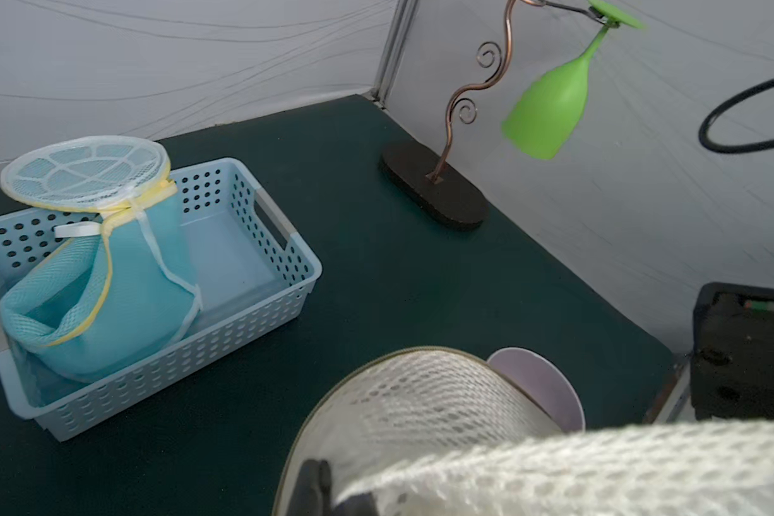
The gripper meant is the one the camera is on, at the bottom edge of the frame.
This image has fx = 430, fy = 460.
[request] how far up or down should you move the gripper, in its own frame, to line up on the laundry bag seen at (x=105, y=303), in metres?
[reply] It's 0.129 m down.
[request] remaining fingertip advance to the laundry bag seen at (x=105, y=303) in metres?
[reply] Roughly 0.259 m ahead of the tips.
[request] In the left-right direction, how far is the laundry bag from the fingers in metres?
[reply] About 0.203 m to the left.
